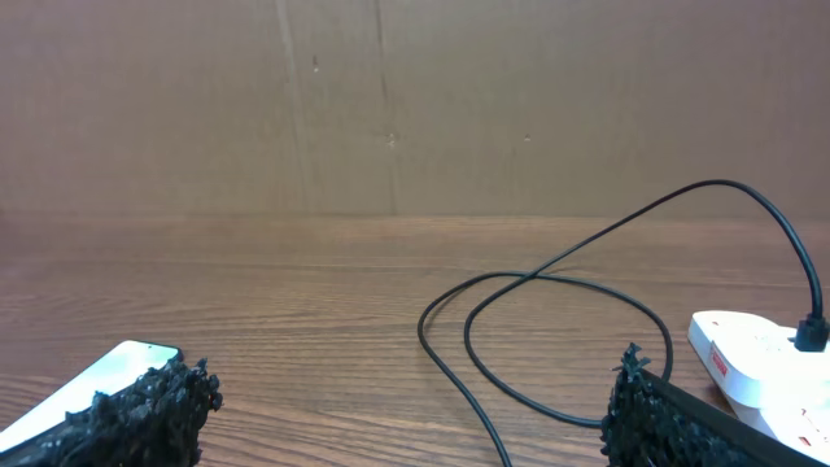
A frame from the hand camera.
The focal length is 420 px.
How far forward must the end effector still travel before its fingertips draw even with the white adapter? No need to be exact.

5 in more.

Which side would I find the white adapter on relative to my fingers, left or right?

I'd say right.

